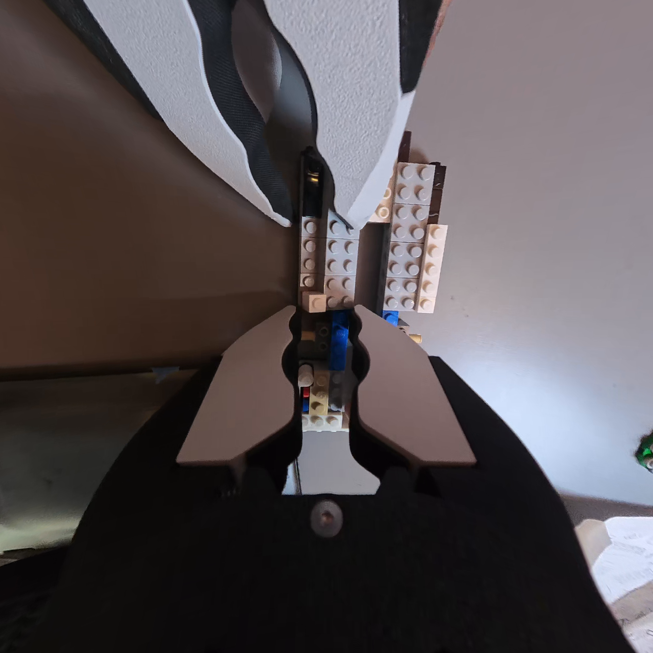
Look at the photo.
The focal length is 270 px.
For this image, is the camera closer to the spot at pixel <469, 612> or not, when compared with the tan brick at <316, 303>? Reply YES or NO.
YES
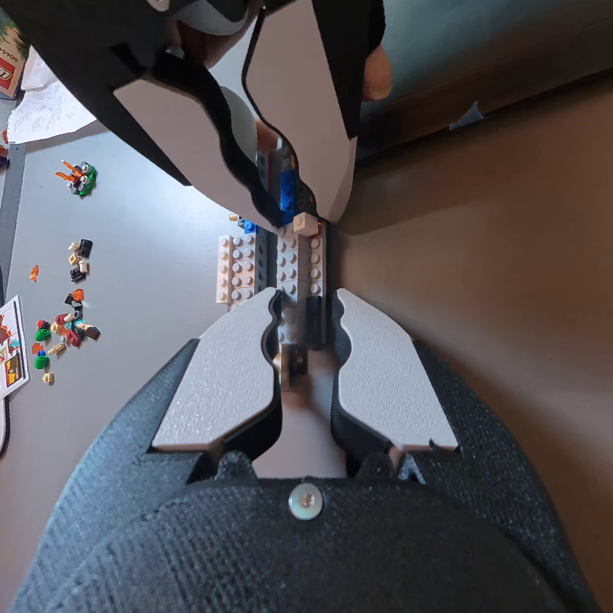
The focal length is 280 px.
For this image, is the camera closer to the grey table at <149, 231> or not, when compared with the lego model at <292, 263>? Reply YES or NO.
NO
